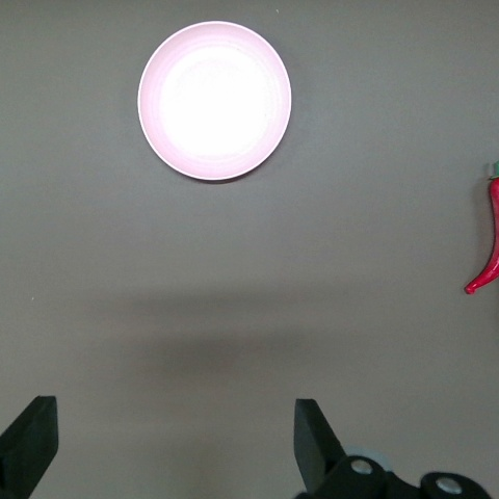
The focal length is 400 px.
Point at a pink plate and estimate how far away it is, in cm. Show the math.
Position in the image: (214, 99)
Opposite edges: (214, 22), (214, 180)
Size in the image = 180 - 22 = 158 px
Real size ≈ 19.7 cm
Distance from the camera = focal length × real size / size in the image = 400 × 19.7 / 158 = 49.9 cm
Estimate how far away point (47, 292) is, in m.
0.582
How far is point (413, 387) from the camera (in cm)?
56.5
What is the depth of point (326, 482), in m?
0.099
